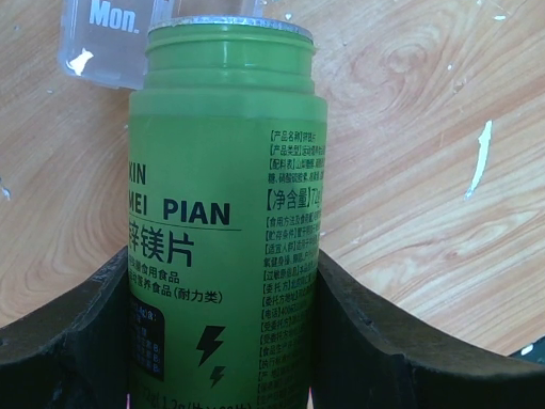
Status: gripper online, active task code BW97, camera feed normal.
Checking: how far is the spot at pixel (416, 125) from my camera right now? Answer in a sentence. In camera coordinates, the spot at pixel (416, 125) has a depth of 19.1 cm.
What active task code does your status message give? The active task code is BW97.
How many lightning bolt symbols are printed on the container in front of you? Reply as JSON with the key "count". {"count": 2}
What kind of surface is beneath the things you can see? It is a light brown surface with a wood-grain pattern.
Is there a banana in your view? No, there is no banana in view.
